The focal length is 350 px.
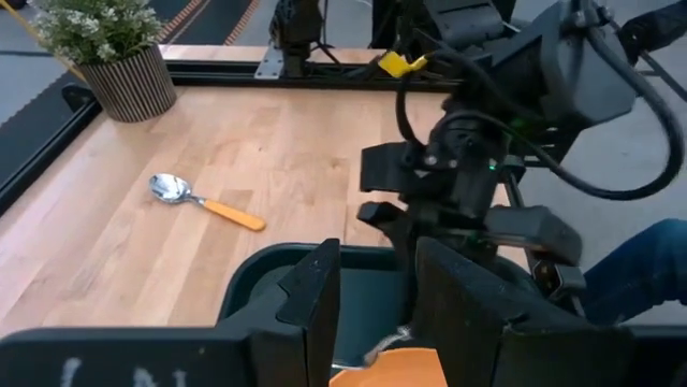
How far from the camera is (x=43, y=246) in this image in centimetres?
45.3

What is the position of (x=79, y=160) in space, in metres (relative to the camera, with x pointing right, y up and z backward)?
(-0.438, 0.059, -0.565)

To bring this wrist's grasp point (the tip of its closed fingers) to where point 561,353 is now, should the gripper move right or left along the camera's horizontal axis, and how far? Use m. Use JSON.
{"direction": "right", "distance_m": 0.018}

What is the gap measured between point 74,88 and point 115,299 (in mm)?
474

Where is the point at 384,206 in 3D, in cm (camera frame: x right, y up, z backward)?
(3.5, -0.9, -32.0)

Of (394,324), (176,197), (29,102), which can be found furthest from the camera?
(29,102)

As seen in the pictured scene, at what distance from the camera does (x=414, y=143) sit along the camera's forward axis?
23.1cm

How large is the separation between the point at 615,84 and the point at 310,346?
0.774 feet

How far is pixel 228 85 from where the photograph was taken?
2.313 feet

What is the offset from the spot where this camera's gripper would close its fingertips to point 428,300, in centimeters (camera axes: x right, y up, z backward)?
(1.2, -0.9, 1.7)

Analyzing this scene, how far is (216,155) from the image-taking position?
57.0 cm

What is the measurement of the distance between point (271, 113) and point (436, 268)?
1.990 feet

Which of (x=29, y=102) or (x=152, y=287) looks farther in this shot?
(x=29, y=102)

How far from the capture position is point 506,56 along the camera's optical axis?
236 mm

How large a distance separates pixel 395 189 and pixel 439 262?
15.4cm

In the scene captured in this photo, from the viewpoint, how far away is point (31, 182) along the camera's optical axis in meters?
0.528

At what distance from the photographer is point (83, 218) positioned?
48.4 centimetres

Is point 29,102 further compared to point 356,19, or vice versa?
point 356,19

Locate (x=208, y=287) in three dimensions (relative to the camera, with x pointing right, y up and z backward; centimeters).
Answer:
(-16.4, -10.8, -41.2)

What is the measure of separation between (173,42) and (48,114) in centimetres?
96.1

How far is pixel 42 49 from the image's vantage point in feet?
8.669

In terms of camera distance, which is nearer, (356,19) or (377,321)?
(377,321)

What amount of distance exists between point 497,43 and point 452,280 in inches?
9.43

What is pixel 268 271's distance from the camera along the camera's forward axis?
0.421 m

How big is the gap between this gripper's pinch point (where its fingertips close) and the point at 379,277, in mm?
316

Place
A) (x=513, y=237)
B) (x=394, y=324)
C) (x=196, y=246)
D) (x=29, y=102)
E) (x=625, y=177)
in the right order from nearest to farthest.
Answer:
(x=513, y=237) < (x=394, y=324) < (x=196, y=246) < (x=625, y=177) < (x=29, y=102)

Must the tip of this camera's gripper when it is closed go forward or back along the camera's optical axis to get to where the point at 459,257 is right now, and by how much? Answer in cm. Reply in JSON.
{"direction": "back", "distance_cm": 1.9}
